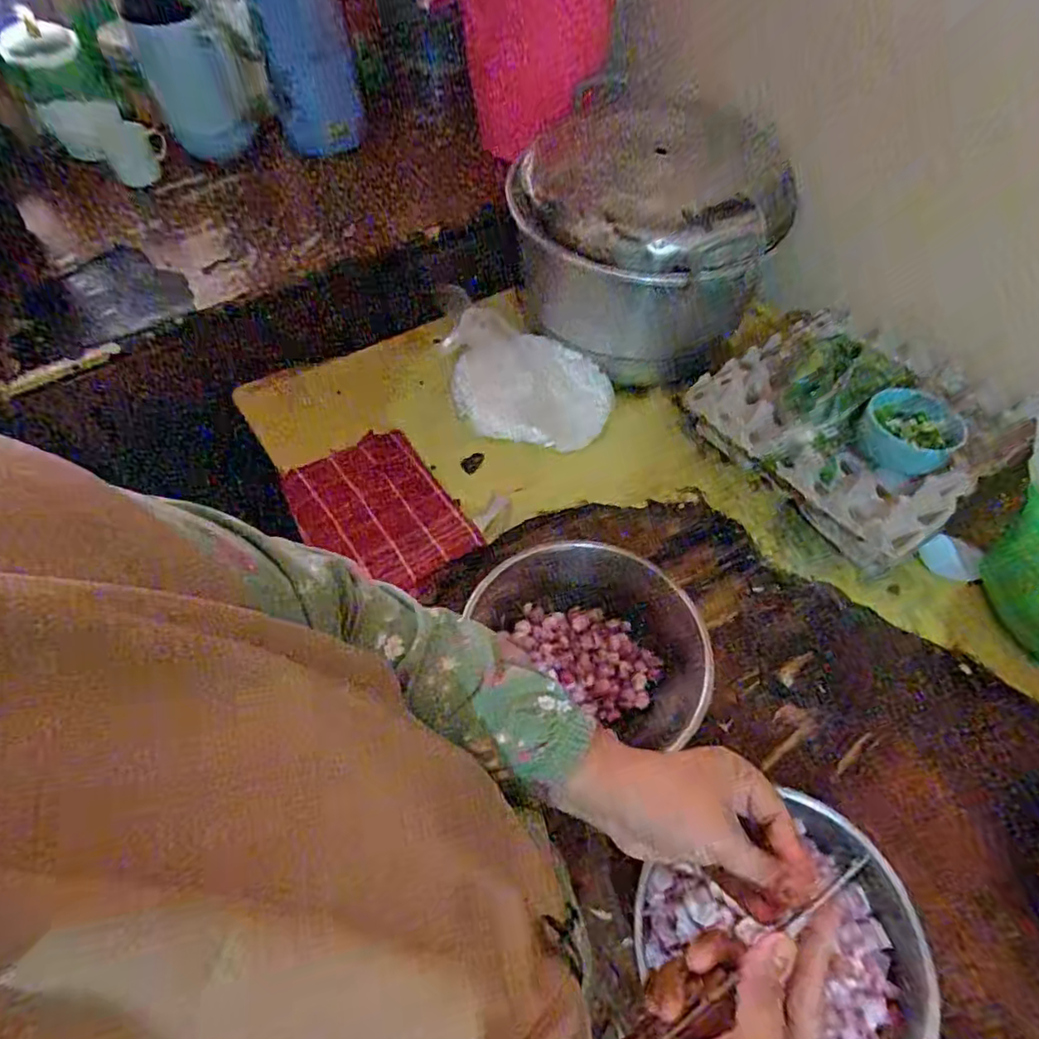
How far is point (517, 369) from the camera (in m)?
0.734
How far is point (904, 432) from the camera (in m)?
0.630
